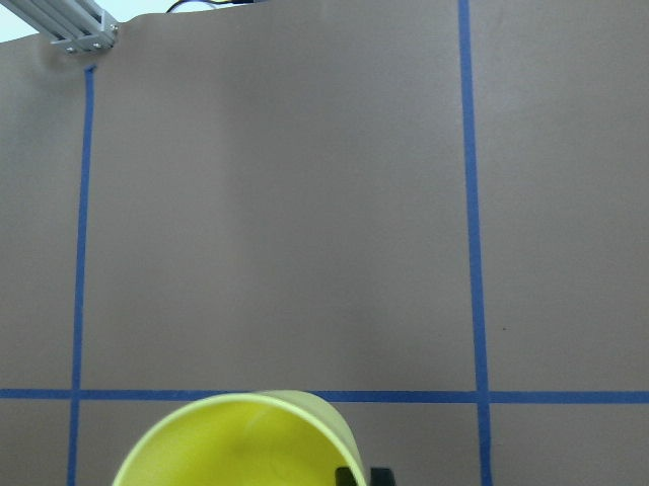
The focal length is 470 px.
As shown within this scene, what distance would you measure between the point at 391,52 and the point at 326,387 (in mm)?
329

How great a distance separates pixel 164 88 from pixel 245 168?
133mm

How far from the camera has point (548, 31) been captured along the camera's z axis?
17.15 inches

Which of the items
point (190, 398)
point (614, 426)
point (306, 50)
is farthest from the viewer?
point (306, 50)

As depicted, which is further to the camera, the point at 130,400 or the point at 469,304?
the point at 130,400

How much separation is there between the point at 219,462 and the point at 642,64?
1.534 feet

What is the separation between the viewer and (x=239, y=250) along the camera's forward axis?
0.46m

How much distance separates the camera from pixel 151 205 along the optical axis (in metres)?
0.49

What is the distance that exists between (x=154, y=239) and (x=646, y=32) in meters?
0.50

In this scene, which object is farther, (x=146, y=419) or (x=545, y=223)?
(x=146, y=419)

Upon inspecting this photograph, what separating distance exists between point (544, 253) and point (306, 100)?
26.7cm

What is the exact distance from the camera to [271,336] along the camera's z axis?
0.44 m

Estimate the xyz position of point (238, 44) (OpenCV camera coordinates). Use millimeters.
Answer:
(-91, -209, 495)

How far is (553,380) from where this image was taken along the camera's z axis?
394 mm

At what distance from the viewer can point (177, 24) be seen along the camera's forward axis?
51.2 centimetres

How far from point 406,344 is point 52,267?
377 mm

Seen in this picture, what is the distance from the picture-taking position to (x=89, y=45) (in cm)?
51.9

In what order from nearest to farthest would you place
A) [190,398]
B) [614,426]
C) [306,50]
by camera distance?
1. [614,426]
2. [190,398]
3. [306,50]

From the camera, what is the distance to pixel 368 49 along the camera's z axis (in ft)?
1.53

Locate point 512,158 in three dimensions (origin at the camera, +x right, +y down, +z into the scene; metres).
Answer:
(0.171, -0.076, 0.426)

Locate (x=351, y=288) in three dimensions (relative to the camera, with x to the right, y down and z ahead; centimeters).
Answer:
(2.5, 4.4, 43.6)

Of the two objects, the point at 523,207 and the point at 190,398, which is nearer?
the point at 523,207

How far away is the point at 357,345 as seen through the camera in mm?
428
